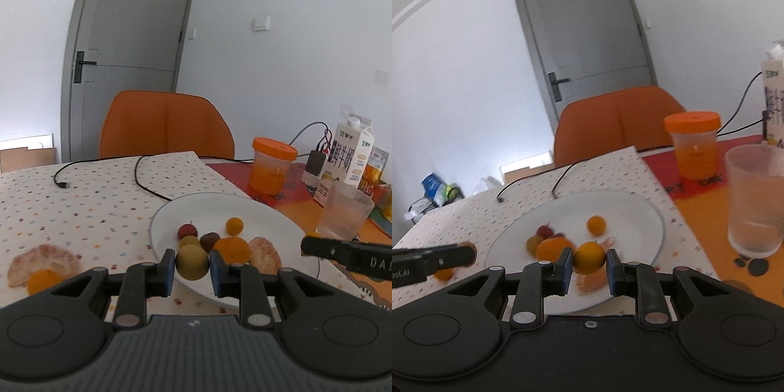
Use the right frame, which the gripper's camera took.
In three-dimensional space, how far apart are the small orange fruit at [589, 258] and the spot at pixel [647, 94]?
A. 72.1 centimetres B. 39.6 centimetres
A. 72.1 centimetres
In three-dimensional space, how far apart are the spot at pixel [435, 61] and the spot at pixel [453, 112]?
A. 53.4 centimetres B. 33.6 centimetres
A. 53.4 centimetres
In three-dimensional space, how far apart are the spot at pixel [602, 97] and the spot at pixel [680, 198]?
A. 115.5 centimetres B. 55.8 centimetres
B. 55.8 centimetres
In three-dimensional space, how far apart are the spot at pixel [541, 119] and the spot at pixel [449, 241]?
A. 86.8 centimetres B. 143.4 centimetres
B. 143.4 centimetres
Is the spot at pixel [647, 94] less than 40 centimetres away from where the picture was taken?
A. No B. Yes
A. No
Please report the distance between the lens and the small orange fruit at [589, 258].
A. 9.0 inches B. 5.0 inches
B. 5.0 inches
